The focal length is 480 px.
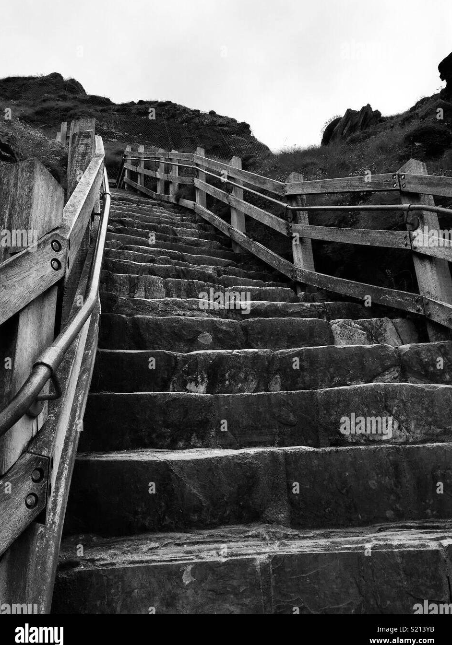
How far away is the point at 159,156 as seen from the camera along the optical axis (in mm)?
11263

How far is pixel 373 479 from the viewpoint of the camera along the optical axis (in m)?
2.13

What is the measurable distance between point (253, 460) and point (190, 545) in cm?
47

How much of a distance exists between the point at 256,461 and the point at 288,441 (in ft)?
1.30

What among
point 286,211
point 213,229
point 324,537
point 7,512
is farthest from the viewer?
point 213,229

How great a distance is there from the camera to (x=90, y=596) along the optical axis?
62.8 inches

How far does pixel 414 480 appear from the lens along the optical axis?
214 centimetres

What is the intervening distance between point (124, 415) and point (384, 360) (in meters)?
1.65

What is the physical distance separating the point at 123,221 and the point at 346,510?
589cm

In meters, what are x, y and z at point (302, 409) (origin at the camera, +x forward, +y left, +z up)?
(2.54, -0.40, -0.46)

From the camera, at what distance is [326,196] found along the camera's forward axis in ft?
21.6

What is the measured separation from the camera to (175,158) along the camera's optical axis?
33.7 feet

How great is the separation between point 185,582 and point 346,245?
4195 millimetres

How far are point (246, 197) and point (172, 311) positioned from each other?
4.06 m

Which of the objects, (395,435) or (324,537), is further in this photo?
(395,435)

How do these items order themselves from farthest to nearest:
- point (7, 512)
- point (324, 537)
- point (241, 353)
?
point (241, 353)
point (324, 537)
point (7, 512)

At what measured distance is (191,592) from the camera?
5.38ft

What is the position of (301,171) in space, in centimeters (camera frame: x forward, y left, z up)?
(911, -142, 284)

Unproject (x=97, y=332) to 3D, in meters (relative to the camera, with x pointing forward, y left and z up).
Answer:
(2.82, 0.75, -0.06)

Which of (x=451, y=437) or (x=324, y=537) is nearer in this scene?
(x=324, y=537)

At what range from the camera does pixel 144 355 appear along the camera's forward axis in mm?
2906

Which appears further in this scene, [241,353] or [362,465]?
[241,353]

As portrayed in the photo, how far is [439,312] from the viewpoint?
358cm
